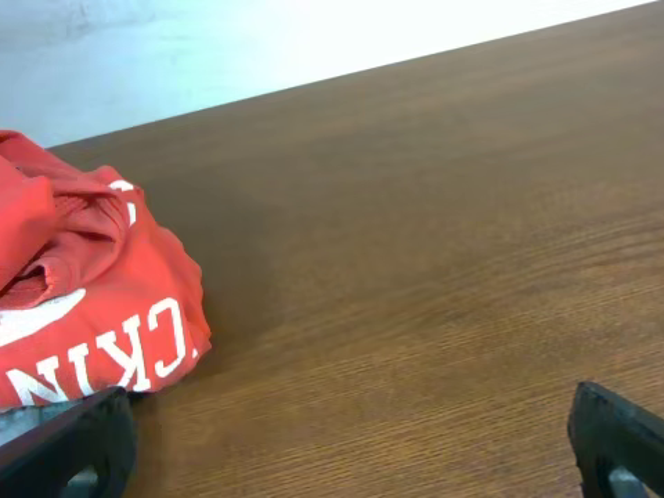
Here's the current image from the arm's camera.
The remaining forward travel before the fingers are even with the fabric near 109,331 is 11.1 cm.
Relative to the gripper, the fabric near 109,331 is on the left.
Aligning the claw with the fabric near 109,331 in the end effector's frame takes 12.2 cm left and 6.3 cm down.
